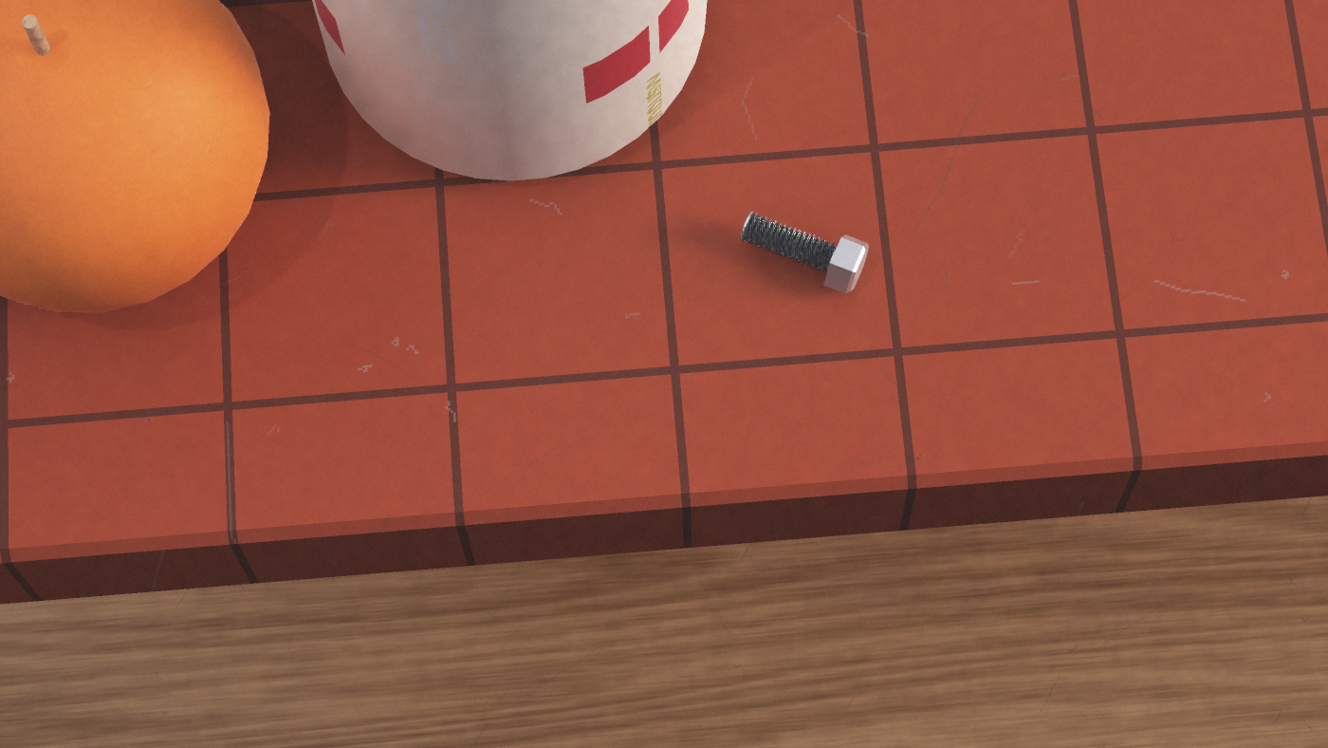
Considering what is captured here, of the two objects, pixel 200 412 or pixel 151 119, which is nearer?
pixel 151 119

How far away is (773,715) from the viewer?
45.00 inches

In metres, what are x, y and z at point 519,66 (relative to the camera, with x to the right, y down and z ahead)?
(-0.024, -0.052, 0.495)

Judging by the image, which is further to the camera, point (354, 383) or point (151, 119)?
point (354, 383)

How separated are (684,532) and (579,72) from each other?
0.091 meters

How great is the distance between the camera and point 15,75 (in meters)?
0.487

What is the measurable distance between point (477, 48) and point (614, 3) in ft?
0.079

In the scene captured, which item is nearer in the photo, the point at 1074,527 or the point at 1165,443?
the point at 1165,443

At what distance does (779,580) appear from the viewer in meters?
1.161

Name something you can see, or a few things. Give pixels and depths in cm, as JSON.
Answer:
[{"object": "bolt", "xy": [810, 250], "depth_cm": 53.3}]

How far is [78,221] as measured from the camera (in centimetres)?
49.0

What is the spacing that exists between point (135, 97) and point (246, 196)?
0.032 metres

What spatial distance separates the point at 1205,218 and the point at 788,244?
7.8cm

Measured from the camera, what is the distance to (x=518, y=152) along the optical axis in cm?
52.7

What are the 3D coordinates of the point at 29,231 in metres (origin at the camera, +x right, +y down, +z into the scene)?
(-0.106, -0.024, 0.491)

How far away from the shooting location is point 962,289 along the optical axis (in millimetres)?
537

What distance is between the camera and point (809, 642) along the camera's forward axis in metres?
1.153

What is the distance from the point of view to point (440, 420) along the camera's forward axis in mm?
530
